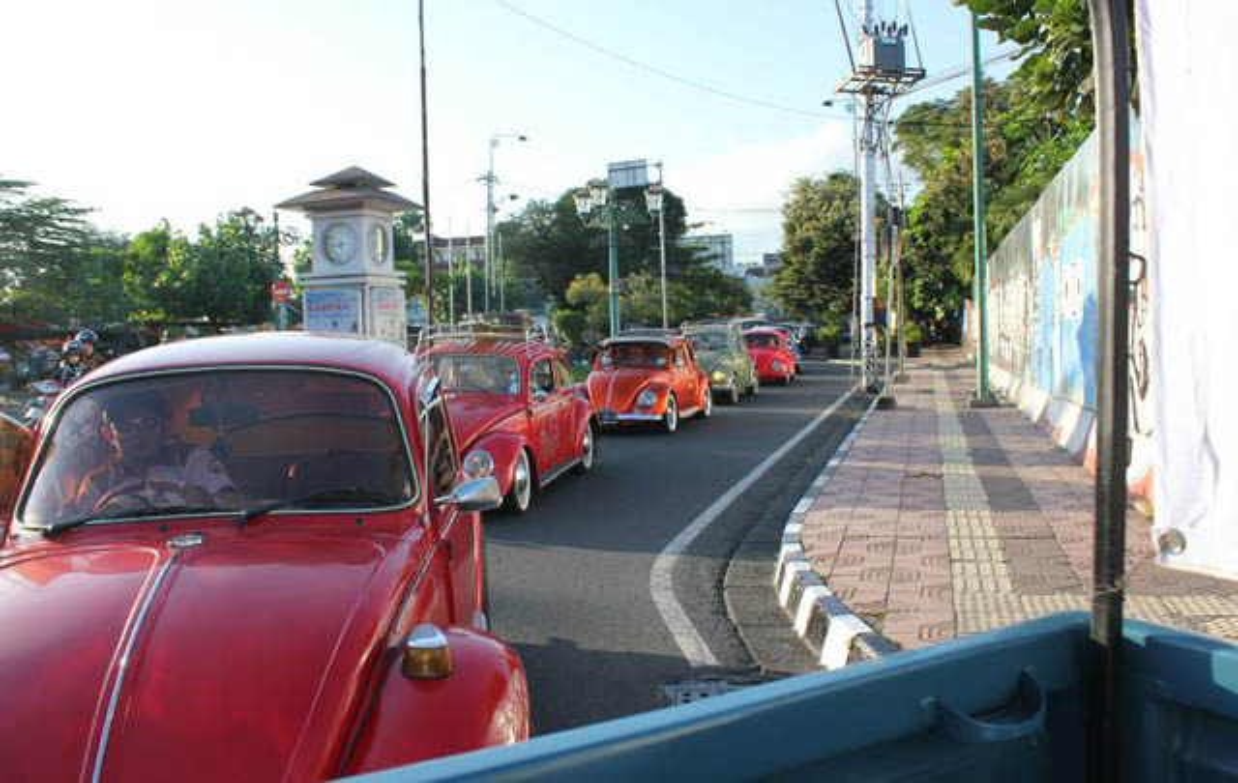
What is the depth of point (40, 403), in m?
6.58
